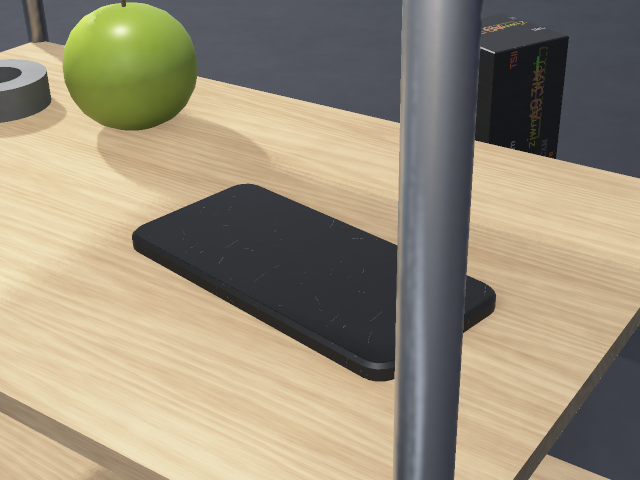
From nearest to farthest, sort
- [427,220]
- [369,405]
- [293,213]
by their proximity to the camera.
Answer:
1. [427,220]
2. [369,405]
3. [293,213]

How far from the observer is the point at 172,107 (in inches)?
21.04

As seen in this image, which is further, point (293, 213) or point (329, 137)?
point (329, 137)

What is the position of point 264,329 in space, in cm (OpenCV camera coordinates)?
(-2.1, 3.4, 37.4)

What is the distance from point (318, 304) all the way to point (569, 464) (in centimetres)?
28.3

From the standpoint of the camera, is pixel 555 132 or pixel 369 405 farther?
pixel 555 132

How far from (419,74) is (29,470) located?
0.486 m

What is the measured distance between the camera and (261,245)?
0.415 meters

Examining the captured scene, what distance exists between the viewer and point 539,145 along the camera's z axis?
0.732 meters

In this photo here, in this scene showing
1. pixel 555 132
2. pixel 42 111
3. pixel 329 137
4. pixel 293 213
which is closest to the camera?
pixel 293 213

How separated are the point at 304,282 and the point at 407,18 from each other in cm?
21.9

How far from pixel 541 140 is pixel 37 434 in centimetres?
41.5

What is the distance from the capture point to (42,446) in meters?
0.610

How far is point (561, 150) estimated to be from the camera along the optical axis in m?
1.020

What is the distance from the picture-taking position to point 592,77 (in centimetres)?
121.5

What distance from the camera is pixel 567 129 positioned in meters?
1.069

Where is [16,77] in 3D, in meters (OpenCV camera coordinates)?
(-0.188, -0.100, 0.600)

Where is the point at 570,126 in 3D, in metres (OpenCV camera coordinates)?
(0.278, -0.126, 1.077)

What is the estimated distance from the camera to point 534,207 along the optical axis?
459 millimetres

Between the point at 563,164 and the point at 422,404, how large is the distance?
313 mm

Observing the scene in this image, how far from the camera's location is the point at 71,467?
1.942 feet

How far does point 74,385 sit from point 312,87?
2.938 ft
